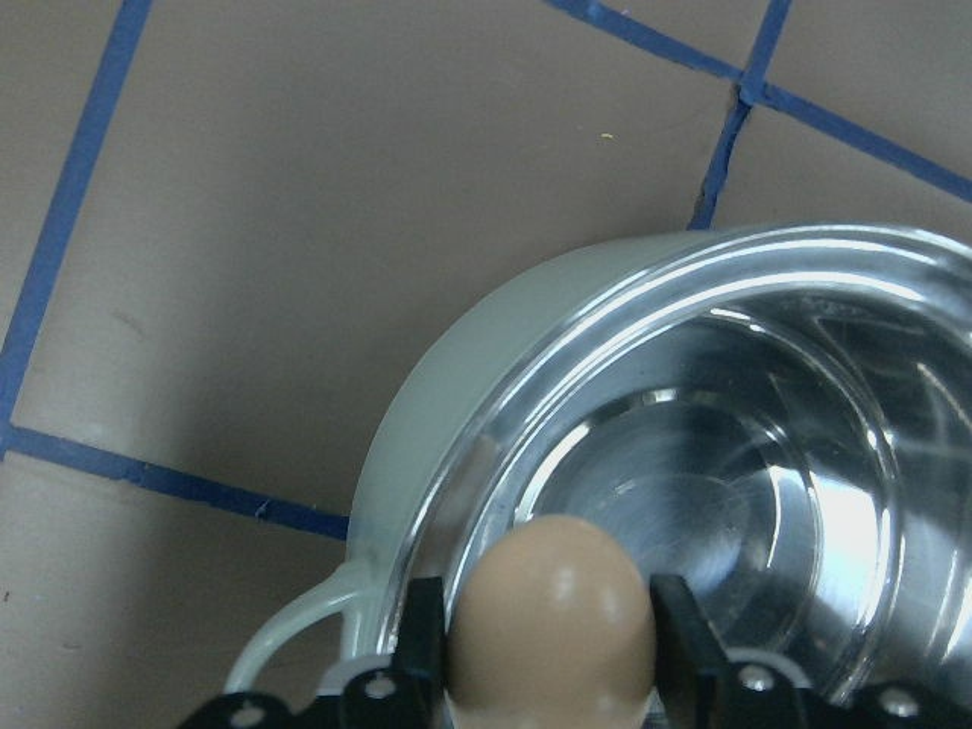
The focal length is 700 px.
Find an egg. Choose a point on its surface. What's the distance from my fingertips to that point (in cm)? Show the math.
Where the fingertips would meet: pixel (544, 619), depth ≈ 16.0 cm
Egg: pixel (552, 629), depth ≈ 13.6 cm
Forward = object depth − fingertip depth = 13.6 − 16.0 = -2.4 cm
Right of the fingertips ≈ 0.0 cm
Down from the fingertips ≈ -0.7 cm
Straight-line distance = √(forward² + right² + down²) = √((-2.4)² + 0.0² + (-0.7)²) = 2.5 cm
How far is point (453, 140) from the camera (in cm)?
28.8
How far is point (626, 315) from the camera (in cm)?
17.3
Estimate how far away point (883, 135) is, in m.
0.326
